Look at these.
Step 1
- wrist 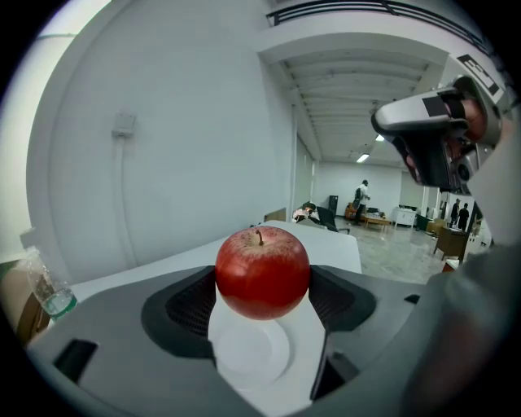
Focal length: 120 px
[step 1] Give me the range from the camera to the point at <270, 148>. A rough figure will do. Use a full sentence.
From where the picture was taken, the point at <270, 148> is about 1.2 m away.

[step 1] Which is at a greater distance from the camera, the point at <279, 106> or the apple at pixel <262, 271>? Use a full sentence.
Checking the point at <279, 106> against the apple at pixel <262, 271>, the farther from the camera turns out to be the point at <279, 106>.

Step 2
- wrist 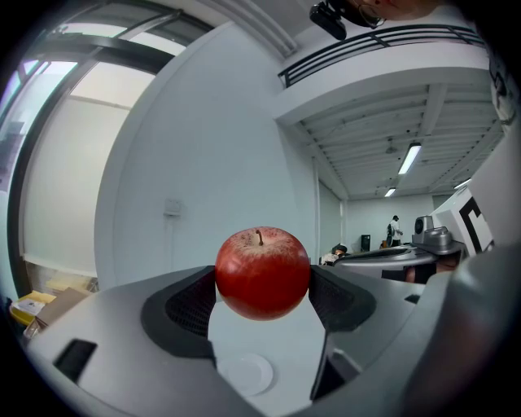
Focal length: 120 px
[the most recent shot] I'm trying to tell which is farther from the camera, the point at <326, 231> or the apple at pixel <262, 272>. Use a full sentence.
Between the point at <326, 231> and the apple at pixel <262, 272>, the one lying at greater depth is the point at <326, 231>.

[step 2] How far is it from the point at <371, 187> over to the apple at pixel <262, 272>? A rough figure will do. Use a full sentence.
Going straight from the point at <371, 187> to the apple at pixel <262, 272> covers 5.4 m.

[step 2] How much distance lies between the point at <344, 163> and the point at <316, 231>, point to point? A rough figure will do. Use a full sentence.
distance from the point at <344, 163> to the point at <316, 231> is roughly 1.8 m

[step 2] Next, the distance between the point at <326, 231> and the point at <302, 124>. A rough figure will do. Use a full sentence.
The distance separating the point at <326, 231> and the point at <302, 124> is roughly 2.4 m.

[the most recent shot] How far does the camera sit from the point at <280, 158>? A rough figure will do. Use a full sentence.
The point at <280, 158> lies at roughly 1.2 m from the camera.

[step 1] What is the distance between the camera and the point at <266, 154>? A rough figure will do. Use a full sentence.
The image puts the point at <266, 154> at a depth of 1.1 m.

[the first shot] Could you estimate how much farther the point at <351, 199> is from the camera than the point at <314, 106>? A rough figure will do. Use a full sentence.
Depth-wise, the point at <351, 199> exceeds the point at <314, 106> by 3.1 m.

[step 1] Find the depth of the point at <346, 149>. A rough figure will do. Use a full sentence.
The range from the camera to the point at <346, 149> is 3.7 m.

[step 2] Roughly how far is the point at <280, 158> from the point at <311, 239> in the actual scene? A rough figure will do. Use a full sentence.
A string stretched from the point at <280, 158> to the point at <311, 239> would measure 1.2 m.

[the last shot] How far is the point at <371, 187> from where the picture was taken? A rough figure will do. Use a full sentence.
From where the picture was taken, the point at <371, 187> is about 3.6 m away.

